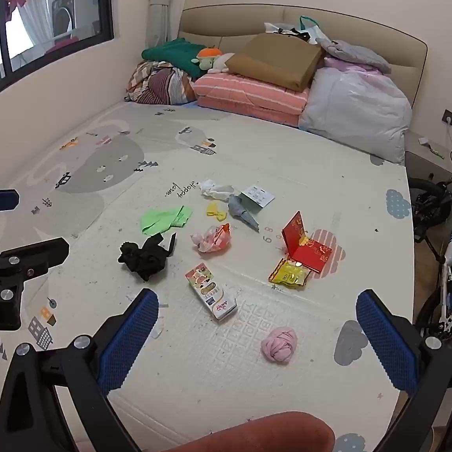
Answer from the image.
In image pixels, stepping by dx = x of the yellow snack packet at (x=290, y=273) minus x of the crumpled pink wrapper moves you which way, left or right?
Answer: right
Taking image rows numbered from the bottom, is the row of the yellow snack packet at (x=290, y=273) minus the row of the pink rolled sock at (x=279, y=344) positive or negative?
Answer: positive
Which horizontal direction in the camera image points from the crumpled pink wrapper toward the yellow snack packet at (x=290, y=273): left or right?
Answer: right
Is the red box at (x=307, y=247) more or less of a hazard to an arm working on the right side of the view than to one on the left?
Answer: more
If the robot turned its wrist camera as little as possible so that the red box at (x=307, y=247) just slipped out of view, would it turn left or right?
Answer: left
